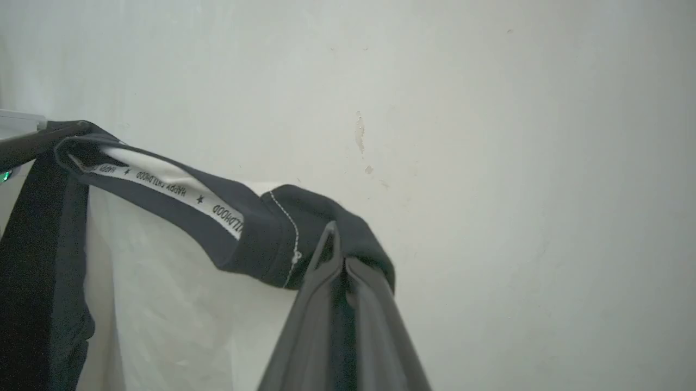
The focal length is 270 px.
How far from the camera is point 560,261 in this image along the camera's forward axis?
42.8cm

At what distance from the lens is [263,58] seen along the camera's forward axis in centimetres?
42.4

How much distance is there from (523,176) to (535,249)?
0.408 feet

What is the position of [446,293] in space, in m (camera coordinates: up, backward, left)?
(-0.190, -0.511, -0.193)

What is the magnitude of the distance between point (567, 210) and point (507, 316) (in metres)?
0.209

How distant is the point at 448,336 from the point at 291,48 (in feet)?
1.939

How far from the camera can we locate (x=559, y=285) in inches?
16.95

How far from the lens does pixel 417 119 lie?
50.5 cm

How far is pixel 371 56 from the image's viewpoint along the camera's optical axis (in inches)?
17.26

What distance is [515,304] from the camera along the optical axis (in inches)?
18.18

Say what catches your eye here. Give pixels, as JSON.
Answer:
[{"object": "white strip", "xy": [163, 187]}]

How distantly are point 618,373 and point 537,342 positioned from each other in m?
0.124

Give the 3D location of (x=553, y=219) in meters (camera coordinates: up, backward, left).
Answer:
(-0.041, -0.430, -0.340)

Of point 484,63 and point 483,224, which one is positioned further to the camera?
point 483,224

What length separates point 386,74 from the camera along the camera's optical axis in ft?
1.516

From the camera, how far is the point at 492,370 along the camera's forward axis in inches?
19.12
